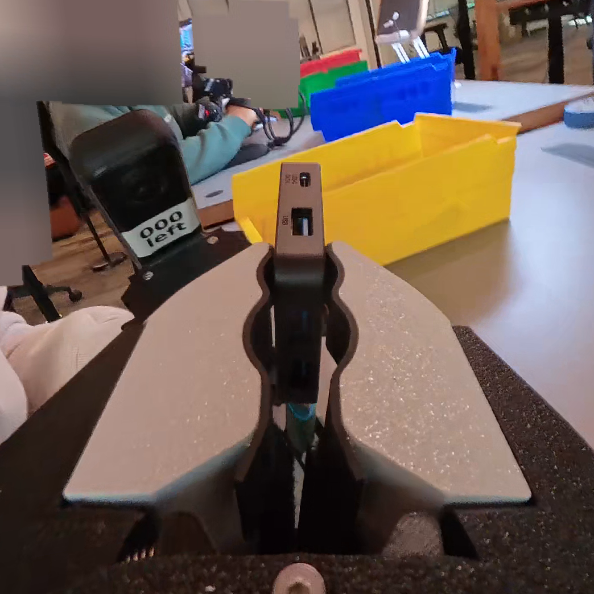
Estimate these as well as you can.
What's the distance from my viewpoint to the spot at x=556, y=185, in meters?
0.55 m
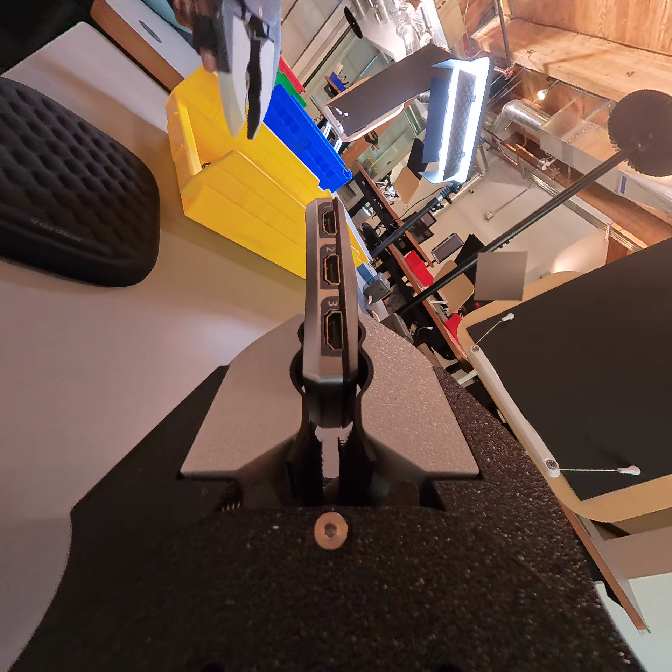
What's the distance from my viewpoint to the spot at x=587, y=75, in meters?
2.91 m
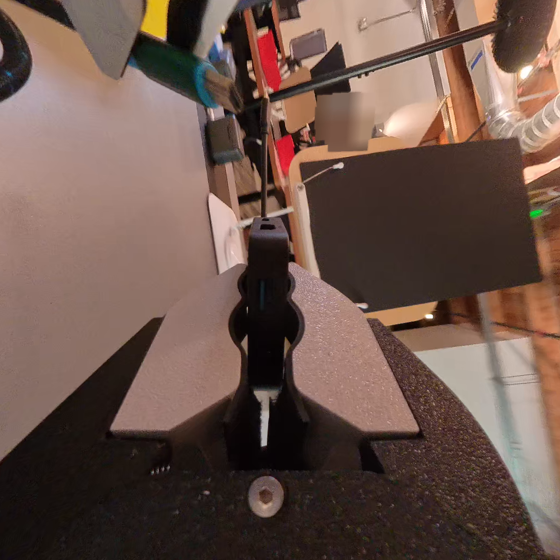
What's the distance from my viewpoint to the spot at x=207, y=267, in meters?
0.47 m
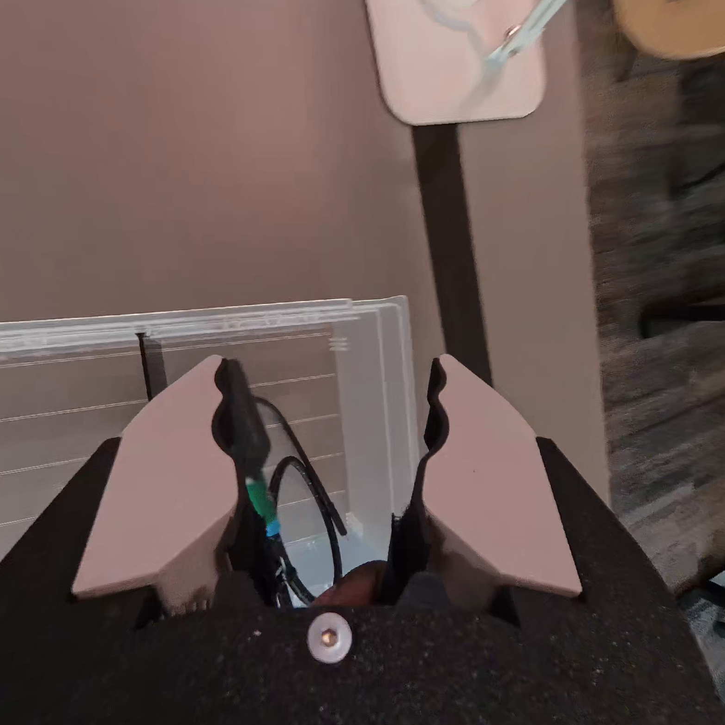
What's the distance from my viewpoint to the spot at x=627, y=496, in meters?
1.58 m
